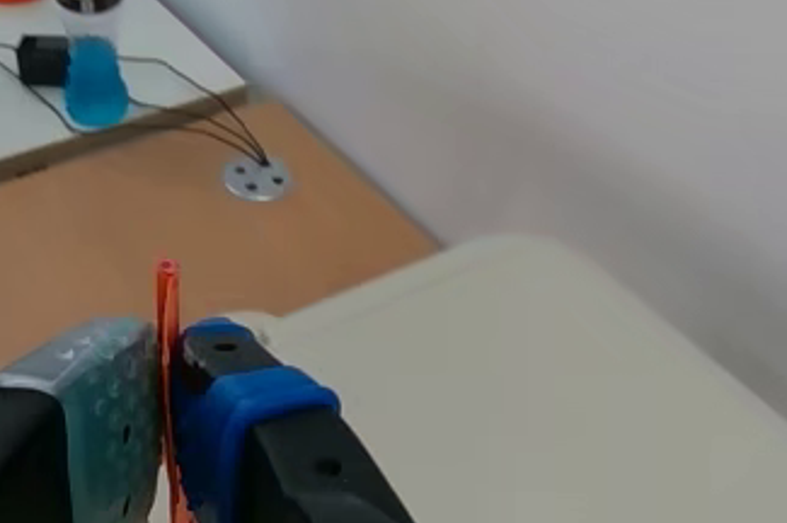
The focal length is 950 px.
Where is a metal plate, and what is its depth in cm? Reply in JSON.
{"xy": [253, 180], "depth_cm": 99.5}
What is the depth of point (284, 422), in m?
0.100
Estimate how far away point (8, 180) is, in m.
0.980
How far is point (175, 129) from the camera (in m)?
1.050
